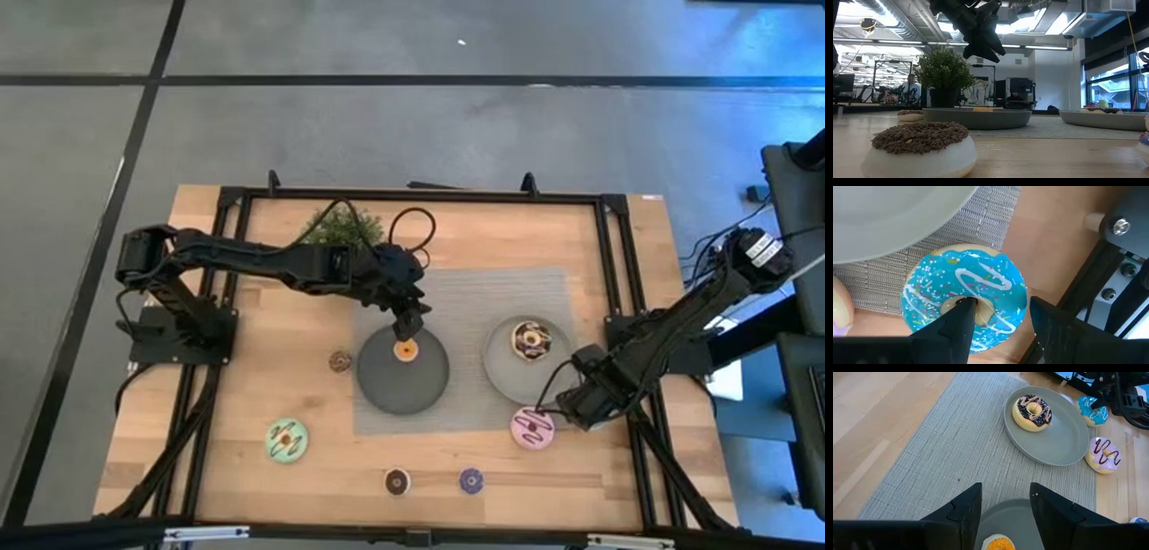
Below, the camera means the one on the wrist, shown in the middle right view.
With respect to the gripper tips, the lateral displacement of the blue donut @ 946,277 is 1.4in left.
